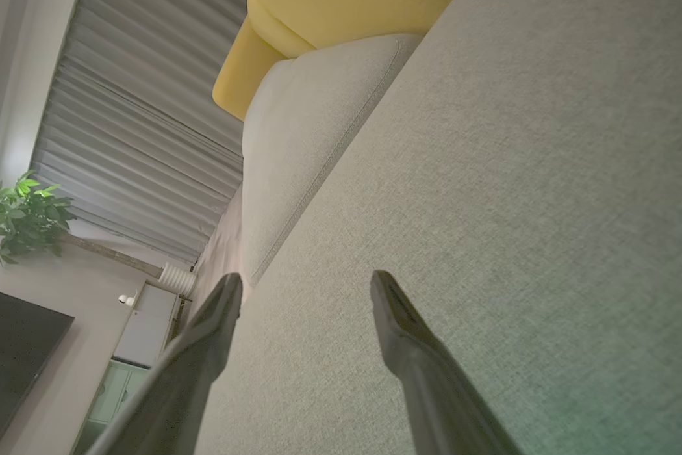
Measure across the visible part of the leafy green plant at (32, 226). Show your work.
Real size ~ 72.2 cm
Edges: (12, 186), (46, 253)
Apparent size = sqrt((46 - 12)**2 + (253 - 186)**2) = 75 px
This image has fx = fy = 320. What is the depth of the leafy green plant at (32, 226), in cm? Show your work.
Depth = focal length * real size / apparent size = 320 * 72.2 / 75 = 308.1 cm
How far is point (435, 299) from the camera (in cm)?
16.9
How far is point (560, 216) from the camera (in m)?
0.133
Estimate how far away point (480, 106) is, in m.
0.200
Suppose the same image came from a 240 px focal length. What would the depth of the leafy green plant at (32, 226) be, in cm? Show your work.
Depth = focal length * real size / apparent size = 240 * 72.2 / 75 = 231.0 cm
